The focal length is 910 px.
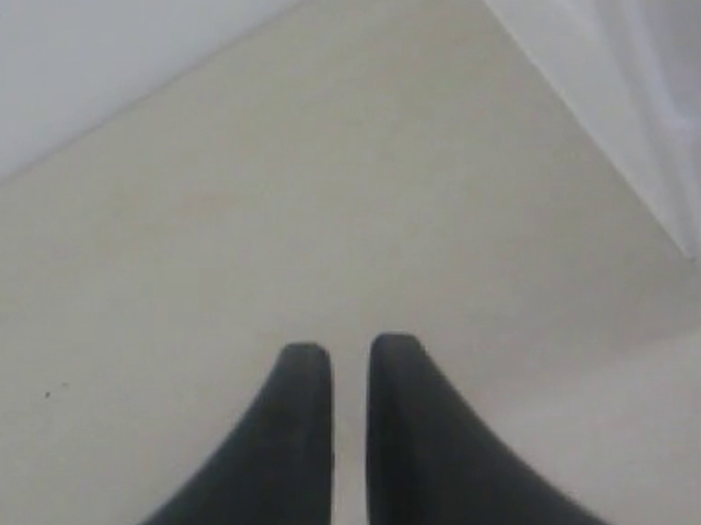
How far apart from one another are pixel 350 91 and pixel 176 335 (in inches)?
4.84

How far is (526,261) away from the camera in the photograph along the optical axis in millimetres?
288

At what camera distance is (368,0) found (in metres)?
0.406

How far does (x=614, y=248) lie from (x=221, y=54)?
0.232m

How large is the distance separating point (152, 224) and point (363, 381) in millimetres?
292

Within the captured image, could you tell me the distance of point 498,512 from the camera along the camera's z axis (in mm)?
75

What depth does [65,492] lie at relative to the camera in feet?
1.038

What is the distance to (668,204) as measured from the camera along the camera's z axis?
247 millimetres

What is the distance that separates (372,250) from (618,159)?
0.290 ft

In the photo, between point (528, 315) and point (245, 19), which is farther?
point (245, 19)

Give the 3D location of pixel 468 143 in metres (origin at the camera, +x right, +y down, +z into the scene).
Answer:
(0.043, -0.043, 0.328)

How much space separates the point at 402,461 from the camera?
0.085 meters

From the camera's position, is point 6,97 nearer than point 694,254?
No

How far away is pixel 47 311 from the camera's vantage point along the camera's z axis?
1.238ft

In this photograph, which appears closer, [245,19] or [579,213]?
[579,213]

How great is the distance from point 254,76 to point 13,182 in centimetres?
13.4

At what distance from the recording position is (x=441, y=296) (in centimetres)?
29.5

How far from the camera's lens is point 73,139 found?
0.442m

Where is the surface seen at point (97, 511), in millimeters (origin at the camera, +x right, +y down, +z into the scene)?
(-83, 81, 305)

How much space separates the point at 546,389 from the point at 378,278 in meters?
0.074

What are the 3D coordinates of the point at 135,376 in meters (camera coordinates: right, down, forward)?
(-0.078, 0.041, 0.333)
